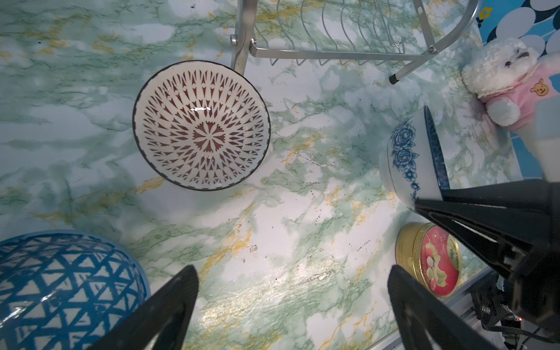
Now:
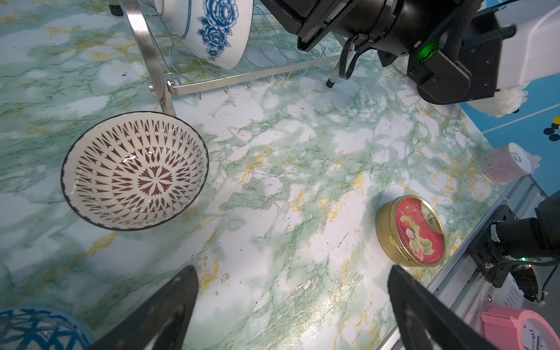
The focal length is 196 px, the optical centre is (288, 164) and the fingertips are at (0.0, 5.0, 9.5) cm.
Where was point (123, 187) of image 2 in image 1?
[179, 135]
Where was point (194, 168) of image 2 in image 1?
[249, 136]
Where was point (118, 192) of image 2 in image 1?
[175, 139]
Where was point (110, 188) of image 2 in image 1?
[168, 134]
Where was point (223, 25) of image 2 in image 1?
out of view
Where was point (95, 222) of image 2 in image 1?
[158, 170]
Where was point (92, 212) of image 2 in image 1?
[156, 158]
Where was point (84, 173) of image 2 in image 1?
[150, 114]
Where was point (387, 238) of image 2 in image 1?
[406, 258]
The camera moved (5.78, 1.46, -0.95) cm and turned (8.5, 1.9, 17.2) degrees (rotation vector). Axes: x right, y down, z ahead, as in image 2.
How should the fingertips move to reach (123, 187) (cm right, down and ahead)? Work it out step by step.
In image 1: (179, 135)
Lens distortion: small
Without the rotation = (179, 135) rotated by (-8.5, -1.9, -17.2) degrees = (171, 199)
Shift in x = 171 - 123 = 48 px
Pixels from centre = 171 - 288 = -117 px
Depth = (focal length × move right - pixels from centre × move ahead) / shift = (196 × 5.78 - (-117) × (-0.95)) / 48 = (1132.88 - 111.15) / 48 = 1021.73 / 48 = 21.3 cm
Right of the camera ≈ -18.1 cm
Down from the camera ≈ 2.3 cm
Offset = (right, down, depth) - fingertips = (-18.1, 2.3, 21.3) - (0.0, 5.0, 9.5) = (-18.1, -2.7, 11.8) cm
Between the fingers? no
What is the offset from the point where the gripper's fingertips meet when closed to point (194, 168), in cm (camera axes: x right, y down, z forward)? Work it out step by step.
In image 1: (249, 136)
Lens distortion: small
Without the rotation = (249, 136) rotated by (-8.5, -1.9, -17.2) degrees = (240, 178)
Shift in x = 240 - 194 = 46 px
Pixels from centre = 240 - 288 = -48 px
Depth = (focal length × move right - pixels from centre × move ahead) / shift = (196 × 5.78 - (-48) × (-0.95)) / 46 = (1132.88 - 45.6) / 46 = 1087.28 / 46 = 23.6 cm
Right of the camera = (x - centre x) × depth / focal length = (194 - 288) × 23.6 / 196 = -11.3 cm
Down from the camera = (y - centre y) × depth / focal length = (168 - 164) × 23.6 / 196 = 0.5 cm
Offset = (right, down, depth) - fingertips = (-11.3, 0.5, 23.6) - (0.0, 5.0, 9.5) = (-11.3, -4.5, 14.1) cm
Between the fingers? no
